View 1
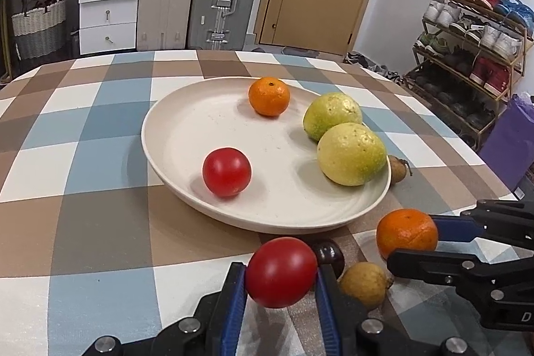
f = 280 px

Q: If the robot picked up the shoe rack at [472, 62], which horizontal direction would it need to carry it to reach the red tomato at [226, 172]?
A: Left.
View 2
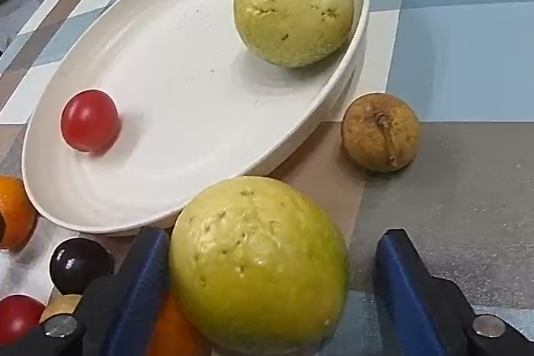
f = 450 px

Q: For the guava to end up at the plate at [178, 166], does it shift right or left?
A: Left.
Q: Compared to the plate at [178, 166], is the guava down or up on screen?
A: Down.
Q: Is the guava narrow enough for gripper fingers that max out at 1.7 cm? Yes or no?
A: No.
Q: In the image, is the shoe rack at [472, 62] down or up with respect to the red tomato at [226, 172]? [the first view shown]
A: Up.
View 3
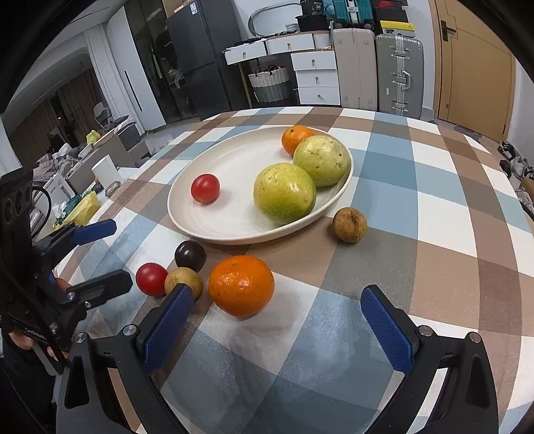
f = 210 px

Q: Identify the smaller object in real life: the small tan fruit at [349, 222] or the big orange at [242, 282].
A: The small tan fruit.
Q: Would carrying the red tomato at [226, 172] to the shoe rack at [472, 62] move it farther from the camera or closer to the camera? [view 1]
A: Farther.
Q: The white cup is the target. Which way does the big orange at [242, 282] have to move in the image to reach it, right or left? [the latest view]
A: Left.
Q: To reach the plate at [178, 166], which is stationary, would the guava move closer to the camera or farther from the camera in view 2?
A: Farther.
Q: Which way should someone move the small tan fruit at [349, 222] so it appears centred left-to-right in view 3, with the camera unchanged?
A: Left.
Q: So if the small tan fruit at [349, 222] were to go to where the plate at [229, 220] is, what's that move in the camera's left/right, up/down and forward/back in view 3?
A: 8.5 cm to the left, 0.3 cm up, 4.7 cm forward.
